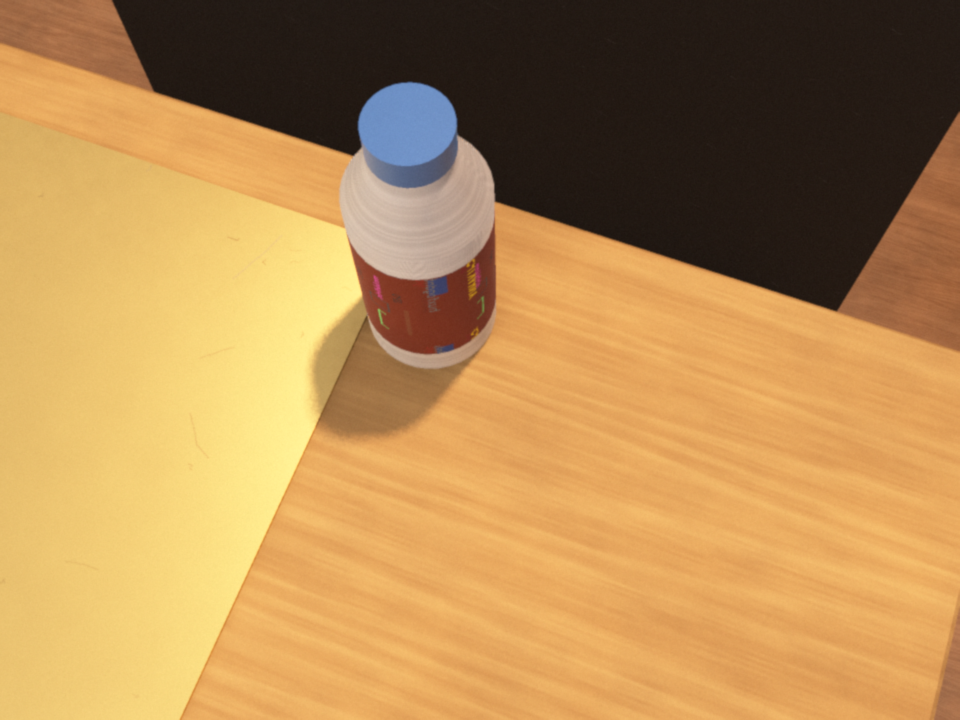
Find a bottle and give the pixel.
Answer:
(421, 228)

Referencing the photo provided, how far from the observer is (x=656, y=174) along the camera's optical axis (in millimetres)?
1110

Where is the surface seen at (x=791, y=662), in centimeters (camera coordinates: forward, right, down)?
(43.4, 11.3, 11.0)

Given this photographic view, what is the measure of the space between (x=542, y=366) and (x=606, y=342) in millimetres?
28

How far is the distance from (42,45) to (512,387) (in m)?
1.318

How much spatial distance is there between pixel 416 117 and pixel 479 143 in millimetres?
823

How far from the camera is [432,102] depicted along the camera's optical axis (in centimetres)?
36.7

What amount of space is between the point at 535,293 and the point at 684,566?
0.126 metres

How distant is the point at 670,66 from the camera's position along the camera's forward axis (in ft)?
3.158

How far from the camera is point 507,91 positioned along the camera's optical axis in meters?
1.078

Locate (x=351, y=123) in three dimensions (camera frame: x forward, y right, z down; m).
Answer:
(1.234, -0.133, -0.244)

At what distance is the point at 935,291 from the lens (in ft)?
4.641

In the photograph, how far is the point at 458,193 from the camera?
1.256ft

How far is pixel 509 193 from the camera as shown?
4.079ft

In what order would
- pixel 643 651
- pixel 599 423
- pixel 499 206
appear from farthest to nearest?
pixel 499 206, pixel 599 423, pixel 643 651

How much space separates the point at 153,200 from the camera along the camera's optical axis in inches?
20.12

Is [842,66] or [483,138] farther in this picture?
[483,138]

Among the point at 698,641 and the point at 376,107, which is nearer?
the point at 376,107
